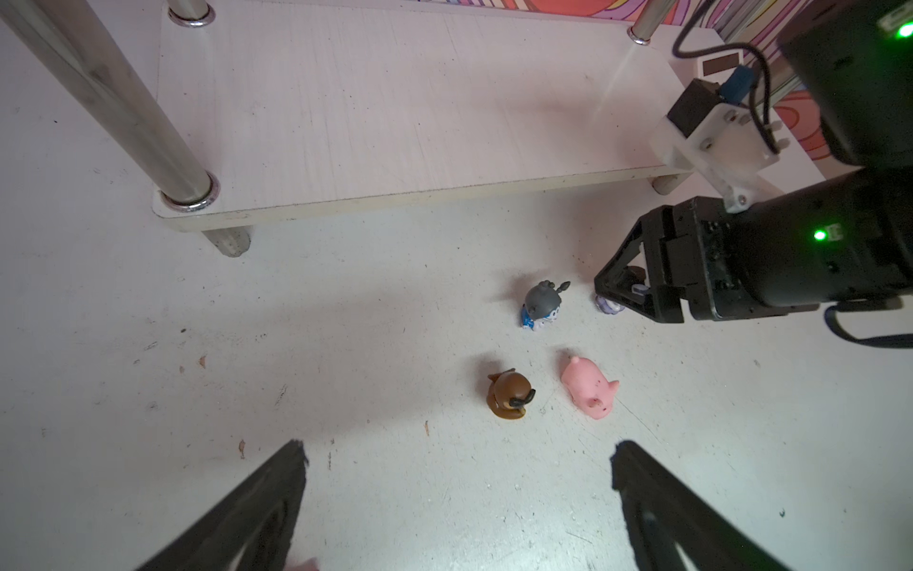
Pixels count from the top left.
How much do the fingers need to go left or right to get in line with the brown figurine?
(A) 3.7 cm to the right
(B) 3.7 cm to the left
(A) 3.7 cm to the right
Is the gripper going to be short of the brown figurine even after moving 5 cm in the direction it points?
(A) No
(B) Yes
(B) Yes
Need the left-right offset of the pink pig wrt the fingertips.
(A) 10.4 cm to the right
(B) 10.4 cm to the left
(A) 10.4 cm to the right
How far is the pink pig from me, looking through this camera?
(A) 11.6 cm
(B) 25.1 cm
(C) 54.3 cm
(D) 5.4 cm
(B) 25.1 cm
